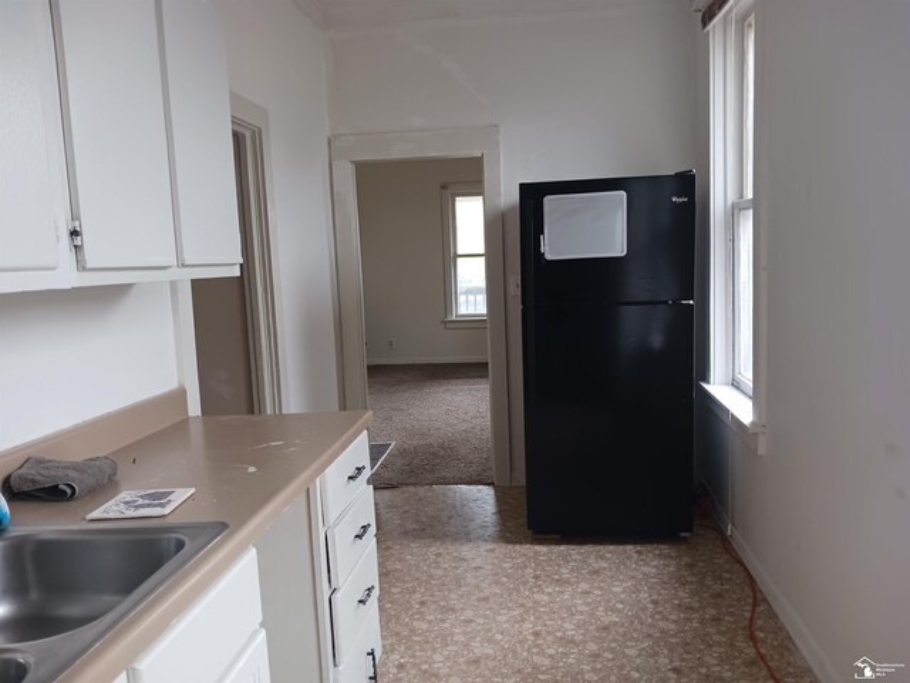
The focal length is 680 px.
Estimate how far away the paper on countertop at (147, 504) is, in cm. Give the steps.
Edges: (86, 519), (195, 489)
Real size ≈ 22.0 cm
Size in the image = sqrt((195 - 86)^2 + (519 - 489)^2) = 113 px
Depth = focal length * real size / size in the image = 680 * 22.0 / 113 = 132.4 cm
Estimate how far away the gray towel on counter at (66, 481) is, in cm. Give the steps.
Edges: (4, 479), (115, 478)
Real size ≈ 22.9 cm
Size in the image = sqrt((115 - 4)^2 + (479 - 478)^2) = 111 px
Depth = focal length * real size / size in the image = 680 * 22.9 / 111 = 140.3 cm
